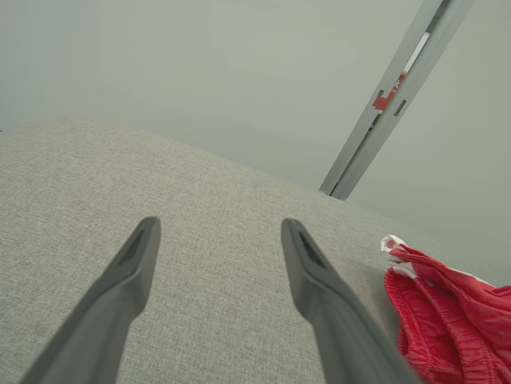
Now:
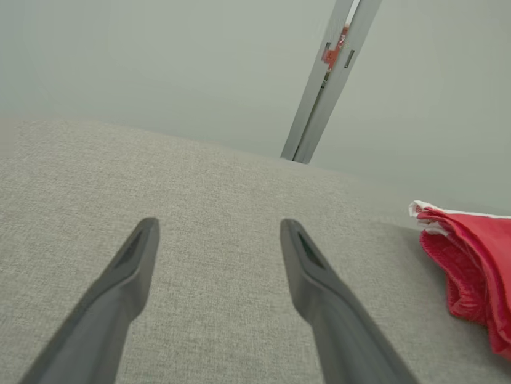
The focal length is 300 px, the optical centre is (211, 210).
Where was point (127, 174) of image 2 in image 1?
[191, 190]
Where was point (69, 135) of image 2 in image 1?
[141, 147]
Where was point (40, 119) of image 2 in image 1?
[116, 129]
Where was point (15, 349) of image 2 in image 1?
hidden
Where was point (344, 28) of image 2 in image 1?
[401, 75]
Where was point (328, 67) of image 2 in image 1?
[378, 113]
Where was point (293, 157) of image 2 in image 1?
[331, 192]
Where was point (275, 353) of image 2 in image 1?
[315, 370]
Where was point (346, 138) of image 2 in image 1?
[386, 182]
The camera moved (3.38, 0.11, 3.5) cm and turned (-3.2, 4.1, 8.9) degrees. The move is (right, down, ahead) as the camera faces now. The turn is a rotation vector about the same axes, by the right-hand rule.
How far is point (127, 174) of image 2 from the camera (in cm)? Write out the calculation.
Match in image 1: (191, 190)
Lens distortion: small
With the camera's turn undone = (191, 190) rotated by (3.2, -4.1, -8.9) degrees = (165, 178)
Parallax in x = 165 - 127 = 38 px
Pixels from centre = 165 - 211 = -46 px
Depth = (focal length * move right - pixels from centre * move ahead) / parallax = (300 * 3.38 - (-46) * 3.5) / 38 = (1014 - (-161)) / 38 = 1175 / 38 = 30.9 cm
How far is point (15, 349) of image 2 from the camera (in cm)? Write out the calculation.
Match in image 1: hidden, so can't triangulate
Depth ~ 15.7 cm
